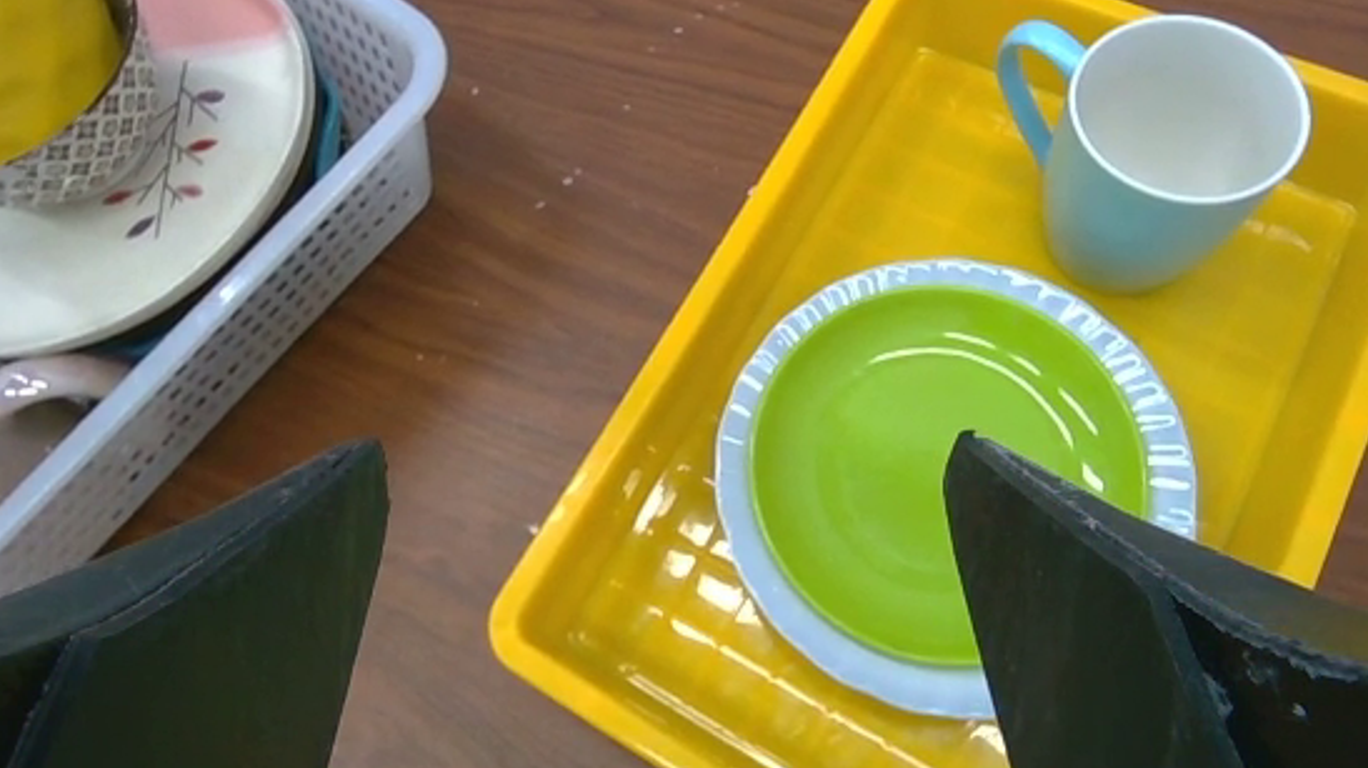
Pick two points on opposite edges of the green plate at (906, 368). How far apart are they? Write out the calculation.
Actual size ≈ 15.0 cm
Edge pixels: (795, 584), (1074, 333)
Apparent size = √((1074 - 795)² + (584 - 333)²) = 375 px
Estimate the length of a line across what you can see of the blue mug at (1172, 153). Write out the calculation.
Actual size ≈ 9.5 cm
Edge pixels: (1133, 24), (1204, 259)
Apparent size = √((1204 - 1133)² + (259 - 24)²) = 245 px
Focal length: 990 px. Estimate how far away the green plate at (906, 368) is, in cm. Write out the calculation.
Distance from the camera = focal length × actual size / apparent size = 990 × 15.0 / 375 = 39.6 cm
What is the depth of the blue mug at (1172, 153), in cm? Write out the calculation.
Distance from the camera = focal length × actual size / apparent size = 990 × 9.5 / 245 = 38.4 cm
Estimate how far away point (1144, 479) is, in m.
0.370
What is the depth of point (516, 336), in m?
0.475
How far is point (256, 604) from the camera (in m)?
0.104
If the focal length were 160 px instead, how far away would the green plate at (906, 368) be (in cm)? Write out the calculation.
Distance from the camera = focal length × actual size / apparent size = 160 × 15.0 / 375 = 6.4 cm
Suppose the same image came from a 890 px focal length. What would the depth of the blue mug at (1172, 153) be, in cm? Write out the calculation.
Distance from the camera = focal length × actual size / apparent size = 890 × 9.5 / 245 = 34.5 cm
